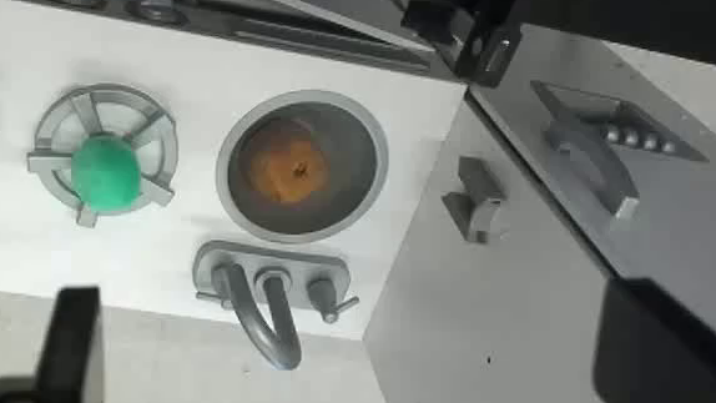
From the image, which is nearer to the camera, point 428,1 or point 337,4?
point 428,1

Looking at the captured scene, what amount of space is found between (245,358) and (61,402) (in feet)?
4.643

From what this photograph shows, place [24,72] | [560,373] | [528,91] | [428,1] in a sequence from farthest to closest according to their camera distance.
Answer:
[528,91], [24,72], [560,373], [428,1]

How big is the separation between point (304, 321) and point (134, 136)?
26.7cm

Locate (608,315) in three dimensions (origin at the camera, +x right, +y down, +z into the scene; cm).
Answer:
(4.3, 2.0, 17.0)

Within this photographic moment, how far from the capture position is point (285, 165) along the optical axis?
2.764 ft

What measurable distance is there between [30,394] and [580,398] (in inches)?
20.92

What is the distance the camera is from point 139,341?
144.1cm

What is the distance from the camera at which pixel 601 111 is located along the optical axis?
0.848 metres

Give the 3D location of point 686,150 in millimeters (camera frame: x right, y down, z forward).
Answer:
(267, -42, 824)

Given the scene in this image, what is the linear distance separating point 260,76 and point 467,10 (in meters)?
0.282

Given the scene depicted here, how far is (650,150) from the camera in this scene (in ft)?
2.632

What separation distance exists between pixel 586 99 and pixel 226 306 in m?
0.373

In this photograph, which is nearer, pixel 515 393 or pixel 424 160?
pixel 515 393

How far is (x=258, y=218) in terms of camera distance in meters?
0.859

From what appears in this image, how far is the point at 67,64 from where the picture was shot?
2.445 feet

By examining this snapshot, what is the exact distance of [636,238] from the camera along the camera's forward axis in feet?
2.102

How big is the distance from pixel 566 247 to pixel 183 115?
1.115 ft

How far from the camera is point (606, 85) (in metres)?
0.927

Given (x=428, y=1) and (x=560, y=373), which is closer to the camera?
(x=428, y=1)

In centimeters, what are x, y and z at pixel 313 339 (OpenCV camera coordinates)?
(-7.4, 22.7, 150.9)

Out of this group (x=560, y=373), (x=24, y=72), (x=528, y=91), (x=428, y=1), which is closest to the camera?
(x=428, y=1)

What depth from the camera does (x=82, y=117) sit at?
2.493 ft
